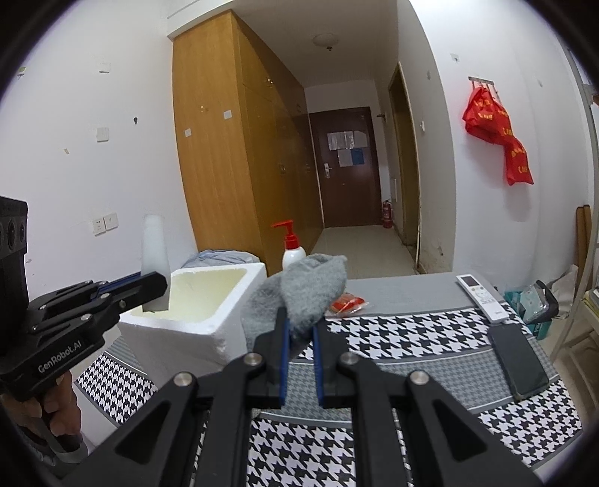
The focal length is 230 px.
1. How far is point (438,213) from where the picture was taken?
55.4 inches.
2. How far away does the grey cloth located at (303,292) sit from the point where this was shot?
4.5 inches.
3. Compare the depth of the red-capped pump bottle located at (292,247) and the foam tube located at (154,259). Which is farther?
The red-capped pump bottle.
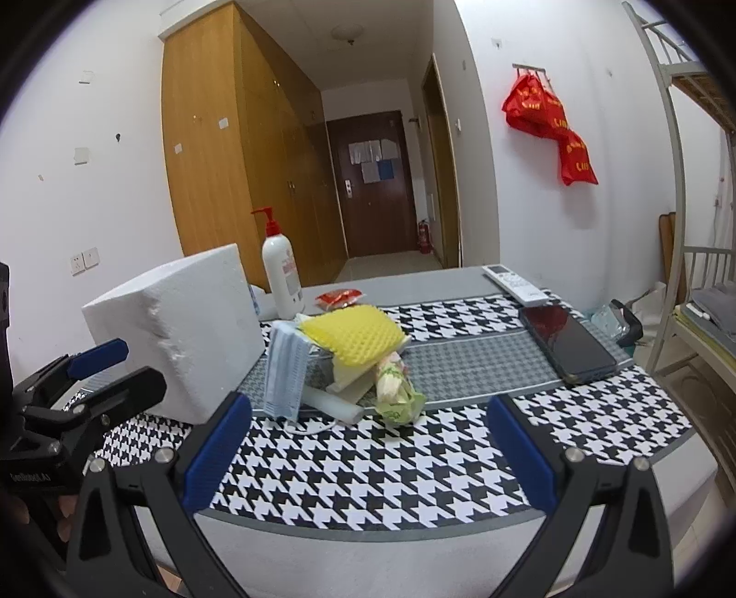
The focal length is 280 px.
4. How far is the white foam box located at (182,331) from where the picture was taken?
9.0 inches.
5. How far away does point (595,254) sit from the point where this was shot?
47.2 inches.
6. Compare the depth of point (227,305) and point (247,515). Which is farther?
Point (227,305).
